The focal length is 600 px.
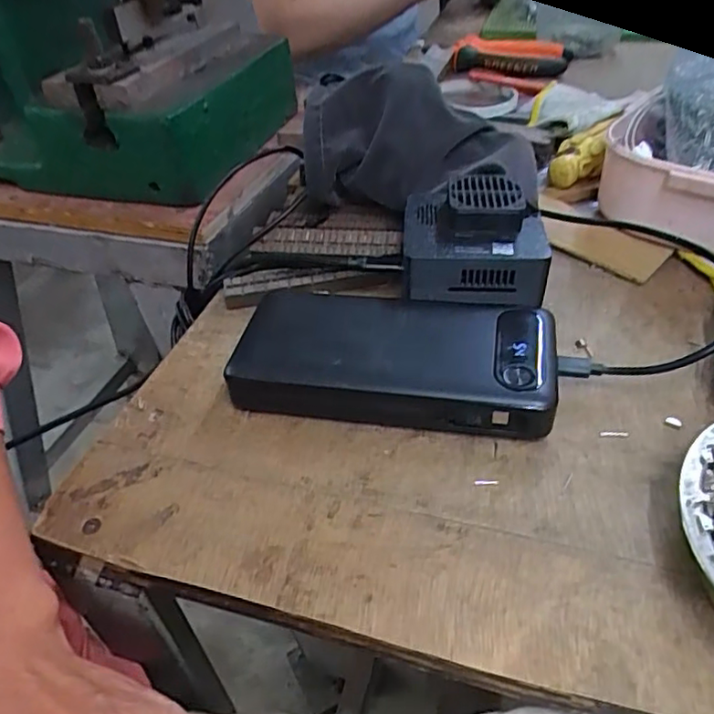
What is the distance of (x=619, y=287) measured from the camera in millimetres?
355

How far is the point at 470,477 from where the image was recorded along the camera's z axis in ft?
0.857

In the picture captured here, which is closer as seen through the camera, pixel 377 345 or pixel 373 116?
pixel 377 345

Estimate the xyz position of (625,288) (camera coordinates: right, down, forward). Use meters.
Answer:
(0.156, -0.040, 0.352)

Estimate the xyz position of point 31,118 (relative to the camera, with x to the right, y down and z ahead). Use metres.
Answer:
(-0.311, -0.228, 0.578)

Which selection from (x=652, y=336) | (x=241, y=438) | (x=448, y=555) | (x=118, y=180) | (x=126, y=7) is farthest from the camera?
(x=126, y=7)

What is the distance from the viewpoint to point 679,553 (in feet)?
0.749

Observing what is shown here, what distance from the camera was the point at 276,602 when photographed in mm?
228

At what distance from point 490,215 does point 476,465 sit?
0.441 feet

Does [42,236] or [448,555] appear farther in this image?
[42,236]

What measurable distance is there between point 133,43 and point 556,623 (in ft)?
2.186

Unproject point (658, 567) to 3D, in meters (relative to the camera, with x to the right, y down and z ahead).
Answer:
(0.113, 0.079, 0.226)

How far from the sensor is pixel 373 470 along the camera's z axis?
268 millimetres

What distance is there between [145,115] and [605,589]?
1.569 ft

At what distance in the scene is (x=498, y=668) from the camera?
0.204 meters

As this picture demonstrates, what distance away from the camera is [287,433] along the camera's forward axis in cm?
28.9

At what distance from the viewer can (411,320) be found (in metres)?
0.303

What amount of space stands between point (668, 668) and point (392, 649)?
9.2cm

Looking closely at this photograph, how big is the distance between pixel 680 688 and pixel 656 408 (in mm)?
127

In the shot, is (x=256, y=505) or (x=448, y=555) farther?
(x=256, y=505)

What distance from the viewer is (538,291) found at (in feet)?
1.034

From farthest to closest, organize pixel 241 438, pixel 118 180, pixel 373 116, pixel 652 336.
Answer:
pixel 118 180 > pixel 373 116 > pixel 652 336 > pixel 241 438
